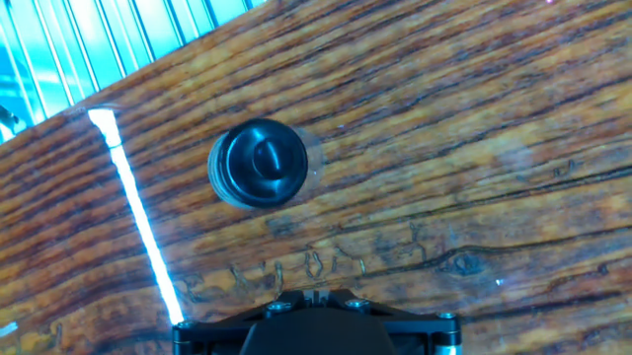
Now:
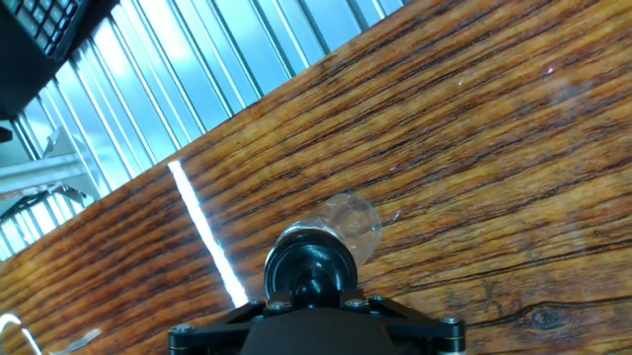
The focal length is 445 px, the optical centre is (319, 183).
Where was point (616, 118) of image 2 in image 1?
[543, 68]
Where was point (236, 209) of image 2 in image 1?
[175, 142]
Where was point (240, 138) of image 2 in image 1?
[189, 68]
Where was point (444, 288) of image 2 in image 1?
[373, 230]
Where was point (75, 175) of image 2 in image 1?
[11, 96]
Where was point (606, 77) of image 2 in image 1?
[536, 29]
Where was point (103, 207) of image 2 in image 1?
[35, 135]
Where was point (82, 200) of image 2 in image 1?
[13, 126]
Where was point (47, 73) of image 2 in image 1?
out of view
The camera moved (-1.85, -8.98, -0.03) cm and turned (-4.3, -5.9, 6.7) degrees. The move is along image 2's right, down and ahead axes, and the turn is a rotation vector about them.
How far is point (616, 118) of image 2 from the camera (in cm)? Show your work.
In image 1: (543, 68)
Lens distortion: small
Corrected for the turn = (543, 68) rotated by (4.3, 5.9, -6.7) degrees = (592, -7)
Parallax in y = -7 - 118 = -125 px
Pixels from centre = -7 - 183 = -190 px
Depth = (focal length * move down - pixels from centre * move ahead) / parallax = (445 * (-8.98) - (-190) * (-0.03)) / (-125) = (-3996.1 - 5.7) / (-125) = -4001.8 / (-125) = 32.0 cm
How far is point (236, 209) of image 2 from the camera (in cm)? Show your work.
In image 1: (175, 142)
Lens distortion: small
Corrected for the turn = (175, 142) rotated by (4.3, 5.9, -6.7) degrees = (218, 124)
Parallax in y = 124 - 209 = -85 px
Pixels from centre = 124 - 183 = -59 px
Depth = (focal length * move down - pixels from centre * move ahead) / parallax = (445 * (-8.98) - (-59) * (-0.03)) / (-85) = (-3996.1 - 1.77) / (-85) = -3997.87 / (-85) = 47.0 cm
